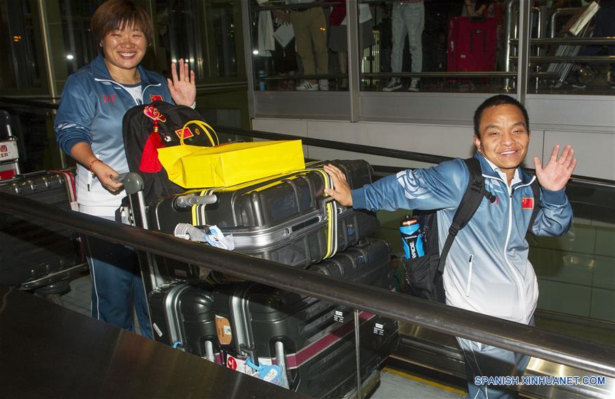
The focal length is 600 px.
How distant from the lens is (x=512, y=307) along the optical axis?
230cm

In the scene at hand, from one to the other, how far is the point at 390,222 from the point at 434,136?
2314 mm

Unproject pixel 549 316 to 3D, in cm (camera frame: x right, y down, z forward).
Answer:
(161, 78, 396)

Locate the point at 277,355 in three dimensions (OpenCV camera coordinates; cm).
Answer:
(-12, 63, 239)

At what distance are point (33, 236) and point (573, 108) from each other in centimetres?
478

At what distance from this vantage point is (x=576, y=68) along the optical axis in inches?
240

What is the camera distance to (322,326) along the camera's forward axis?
2391 millimetres

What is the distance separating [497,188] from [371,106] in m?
4.96

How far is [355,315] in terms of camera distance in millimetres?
1928

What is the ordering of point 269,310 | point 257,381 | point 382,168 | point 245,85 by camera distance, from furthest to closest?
1. point 245,85
2. point 382,168
3. point 269,310
4. point 257,381

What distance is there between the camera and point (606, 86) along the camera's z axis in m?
5.92

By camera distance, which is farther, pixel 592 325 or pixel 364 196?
pixel 592 325

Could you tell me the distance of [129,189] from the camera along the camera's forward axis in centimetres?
241

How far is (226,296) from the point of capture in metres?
2.46

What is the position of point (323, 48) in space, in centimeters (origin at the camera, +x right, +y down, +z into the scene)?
(20, -196, 776)

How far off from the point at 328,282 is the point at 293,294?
0.94 m

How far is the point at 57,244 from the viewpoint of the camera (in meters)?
3.74

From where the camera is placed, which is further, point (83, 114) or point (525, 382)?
point (83, 114)

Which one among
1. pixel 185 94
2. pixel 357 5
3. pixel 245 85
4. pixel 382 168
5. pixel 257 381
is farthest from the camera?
pixel 245 85

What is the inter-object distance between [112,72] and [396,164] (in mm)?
4241

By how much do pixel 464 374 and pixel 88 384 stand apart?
1.20 metres

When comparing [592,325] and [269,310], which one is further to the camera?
[592,325]

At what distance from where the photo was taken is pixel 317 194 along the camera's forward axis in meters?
2.49
